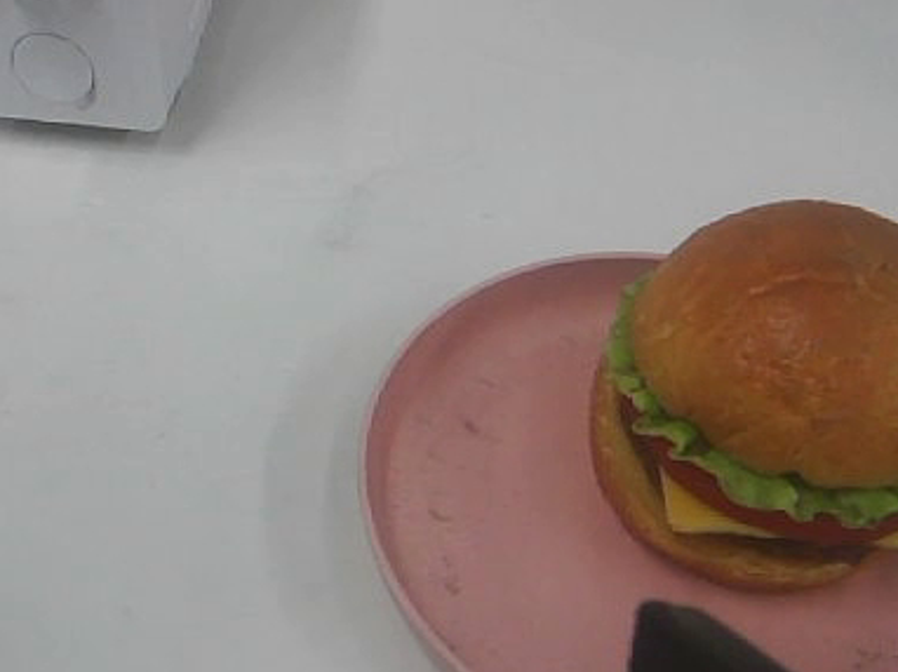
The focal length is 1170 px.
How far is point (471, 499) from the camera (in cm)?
41.6
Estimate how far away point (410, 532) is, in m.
0.407
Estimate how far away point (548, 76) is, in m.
0.570
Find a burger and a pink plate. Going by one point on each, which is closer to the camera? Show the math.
Burger: pixel (795, 372), depth ≈ 33.9 cm
Pink plate: pixel (513, 567), depth ≈ 39.9 cm
Depths: 33.9 < 39.9
Closer to the camera: burger
